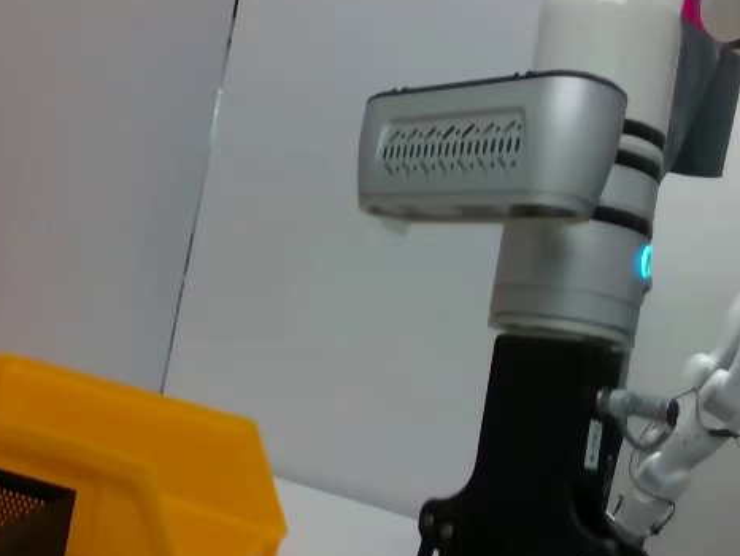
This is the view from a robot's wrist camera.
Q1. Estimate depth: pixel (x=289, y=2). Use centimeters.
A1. 92.3 centimeters

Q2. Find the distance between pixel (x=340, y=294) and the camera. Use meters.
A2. 0.914 meters

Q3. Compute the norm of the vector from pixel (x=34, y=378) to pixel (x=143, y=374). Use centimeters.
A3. 30.5 centimeters

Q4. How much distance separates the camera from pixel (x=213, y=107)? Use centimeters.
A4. 93.7 centimeters

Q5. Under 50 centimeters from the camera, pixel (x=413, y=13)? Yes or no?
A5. no

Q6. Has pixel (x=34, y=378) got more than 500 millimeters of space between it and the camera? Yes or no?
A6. yes

